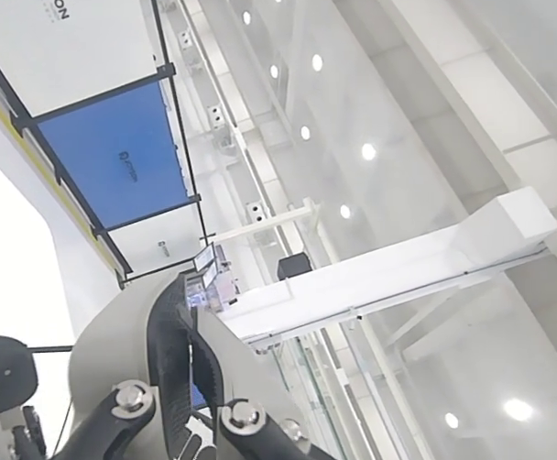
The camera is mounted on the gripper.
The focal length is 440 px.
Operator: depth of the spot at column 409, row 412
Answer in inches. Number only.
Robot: 189.5
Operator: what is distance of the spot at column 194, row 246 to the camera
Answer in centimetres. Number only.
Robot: 432.9
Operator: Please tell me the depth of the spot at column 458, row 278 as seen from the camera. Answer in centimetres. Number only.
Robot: 352.9
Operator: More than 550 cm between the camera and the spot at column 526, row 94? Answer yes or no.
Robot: no
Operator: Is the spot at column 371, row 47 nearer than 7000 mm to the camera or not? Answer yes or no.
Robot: yes
